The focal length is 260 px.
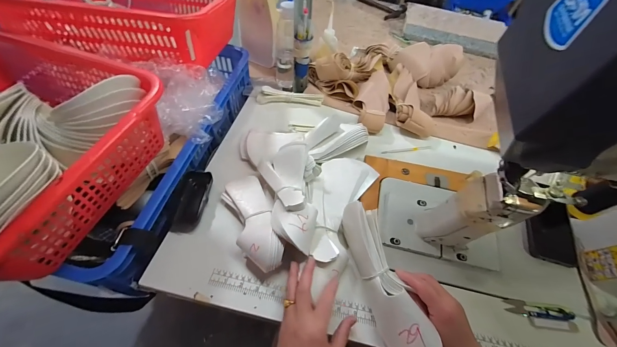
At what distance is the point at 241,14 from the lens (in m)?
0.694

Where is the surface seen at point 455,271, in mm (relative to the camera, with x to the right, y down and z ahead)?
(250, 166, 445)

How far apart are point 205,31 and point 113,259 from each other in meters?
0.408

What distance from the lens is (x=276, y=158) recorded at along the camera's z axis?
490mm

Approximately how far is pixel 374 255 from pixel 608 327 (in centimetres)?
37.6

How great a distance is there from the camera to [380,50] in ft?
2.576

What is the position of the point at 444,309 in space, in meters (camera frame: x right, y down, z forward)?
(0.180, 0.180, 0.348)

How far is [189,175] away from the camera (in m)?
0.490

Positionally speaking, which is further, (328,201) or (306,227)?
(328,201)

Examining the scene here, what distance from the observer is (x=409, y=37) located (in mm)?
918

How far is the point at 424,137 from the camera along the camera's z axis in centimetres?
62.2

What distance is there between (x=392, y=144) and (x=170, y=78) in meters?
0.482

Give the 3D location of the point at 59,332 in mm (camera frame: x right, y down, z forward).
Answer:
(-878, 561, 921)

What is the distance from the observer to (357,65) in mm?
717

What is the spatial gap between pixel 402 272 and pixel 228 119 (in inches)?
20.57

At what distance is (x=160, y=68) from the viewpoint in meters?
0.476

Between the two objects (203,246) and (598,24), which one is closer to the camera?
(598,24)

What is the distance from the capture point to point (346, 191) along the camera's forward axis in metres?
0.482

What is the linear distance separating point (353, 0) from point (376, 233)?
106.0cm

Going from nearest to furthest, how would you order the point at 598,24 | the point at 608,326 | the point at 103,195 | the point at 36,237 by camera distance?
the point at 598,24 < the point at 36,237 < the point at 103,195 < the point at 608,326

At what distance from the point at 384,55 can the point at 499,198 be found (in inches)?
23.75

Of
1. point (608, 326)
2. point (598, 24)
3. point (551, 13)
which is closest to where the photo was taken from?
point (598, 24)
